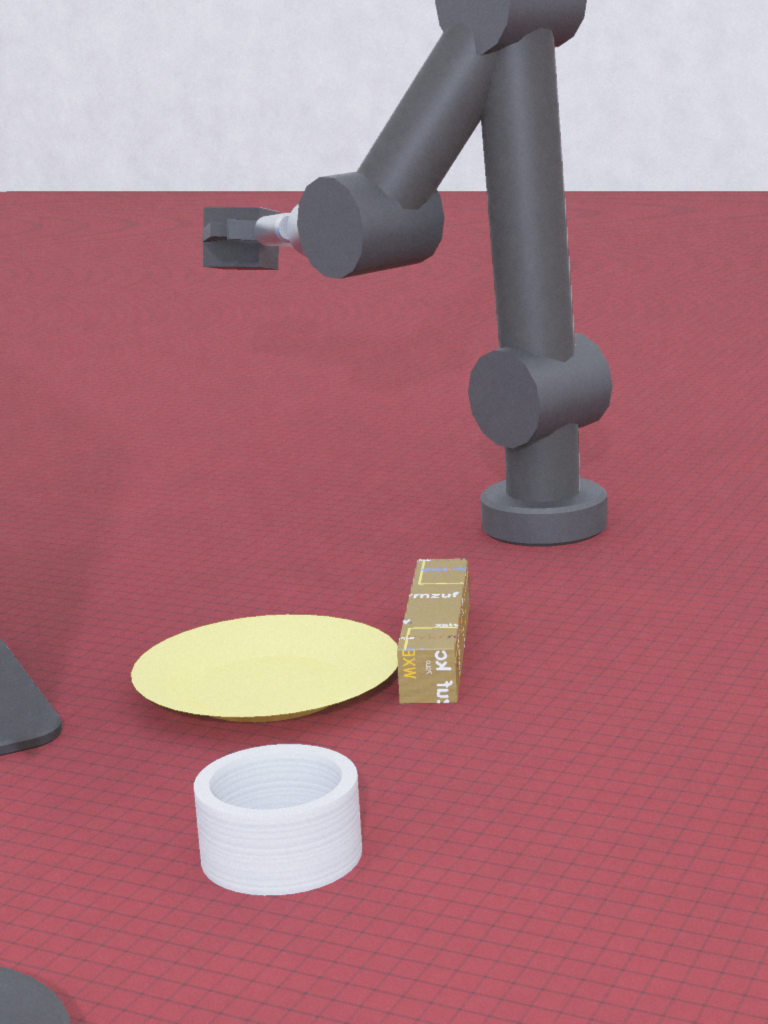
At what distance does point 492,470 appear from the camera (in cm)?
174.7

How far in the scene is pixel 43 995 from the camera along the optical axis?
819 millimetres

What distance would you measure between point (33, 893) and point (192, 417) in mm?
1130

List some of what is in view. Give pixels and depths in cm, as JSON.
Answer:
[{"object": "plate", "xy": [265, 667], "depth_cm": 125.7}]

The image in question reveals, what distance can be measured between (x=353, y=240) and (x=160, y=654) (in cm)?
40.2

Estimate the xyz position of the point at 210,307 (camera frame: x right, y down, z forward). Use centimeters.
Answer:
(-28.0, -33.1, 277.0)

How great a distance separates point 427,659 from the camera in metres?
1.176

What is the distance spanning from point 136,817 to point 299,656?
0.845 ft

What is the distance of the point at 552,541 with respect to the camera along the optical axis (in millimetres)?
1497

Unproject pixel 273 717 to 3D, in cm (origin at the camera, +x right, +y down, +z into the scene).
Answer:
(-7.5, 13.9, 116.1)

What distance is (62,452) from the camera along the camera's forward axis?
1916 mm

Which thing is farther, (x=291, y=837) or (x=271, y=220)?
(x=271, y=220)

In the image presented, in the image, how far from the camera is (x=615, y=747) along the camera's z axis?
1.102 metres

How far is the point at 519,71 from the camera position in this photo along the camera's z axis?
1.416 m

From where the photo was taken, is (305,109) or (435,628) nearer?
(435,628)

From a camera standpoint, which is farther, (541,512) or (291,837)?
(541,512)

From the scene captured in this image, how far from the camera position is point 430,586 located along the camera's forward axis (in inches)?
51.04

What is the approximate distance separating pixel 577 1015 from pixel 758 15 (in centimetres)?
326.9
